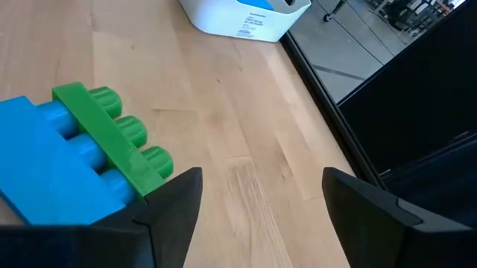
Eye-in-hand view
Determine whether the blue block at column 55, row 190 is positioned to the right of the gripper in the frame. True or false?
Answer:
false
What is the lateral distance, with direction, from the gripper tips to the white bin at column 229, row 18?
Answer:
2.7 centimeters to the left
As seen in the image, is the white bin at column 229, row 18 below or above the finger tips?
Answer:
above
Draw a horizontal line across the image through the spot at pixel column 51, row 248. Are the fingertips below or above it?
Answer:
above
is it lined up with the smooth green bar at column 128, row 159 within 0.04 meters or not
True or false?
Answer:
false
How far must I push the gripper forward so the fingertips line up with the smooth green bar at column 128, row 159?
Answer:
4.7 centimeters
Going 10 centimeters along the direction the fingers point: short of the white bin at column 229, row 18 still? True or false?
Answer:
true
